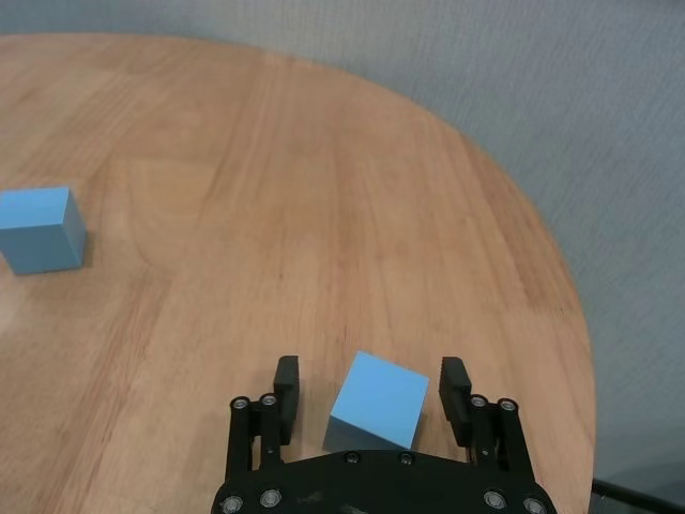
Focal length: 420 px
> How far is the spot at (96, 420) from me, looking through this camera?
That's 6.5 inches.
> Depth ordering question: the spot at (58, 231) in front of the spot at (416, 126) relative to the camera? True or false?
true
> Give me the depth of the spot at (641, 148).
Somewhere near 17.3 inches.
> the depth at the spot at (148, 333)?
I'd say 7.7 inches.
